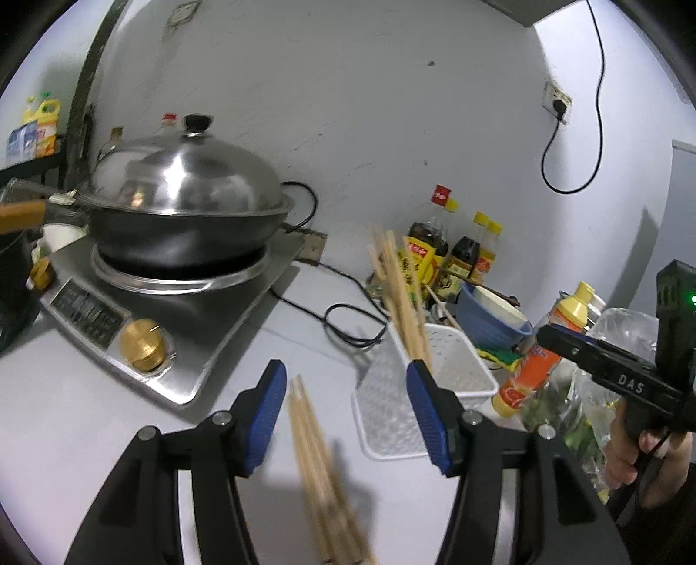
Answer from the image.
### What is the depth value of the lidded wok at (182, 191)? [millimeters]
~215 millimetres

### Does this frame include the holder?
yes

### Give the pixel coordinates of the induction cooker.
(187, 330)

